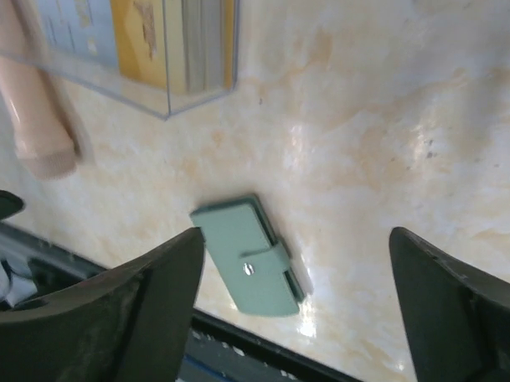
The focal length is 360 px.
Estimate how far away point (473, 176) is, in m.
0.202
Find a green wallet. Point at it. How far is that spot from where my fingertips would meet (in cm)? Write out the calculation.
Where the fingertips would meet: pixel (297, 233), depth ≈ 14.9 cm
Green wallet: pixel (243, 245), depth ≈ 29.8 cm
Forward = object depth - fingertip depth = 29.8 - 14.9 = 14.9 cm
Right of the fingertips ≈ -4.8 cm
Down from the fingertips ≈ 3.1 cm
Total distance = sqrt(forward^2 + right^2 + down^2) = sqrt(14.9^2 + (-4.8)^2 + 3.1^2) = 16.0 cm
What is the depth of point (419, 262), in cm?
11.7
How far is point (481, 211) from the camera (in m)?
0.208
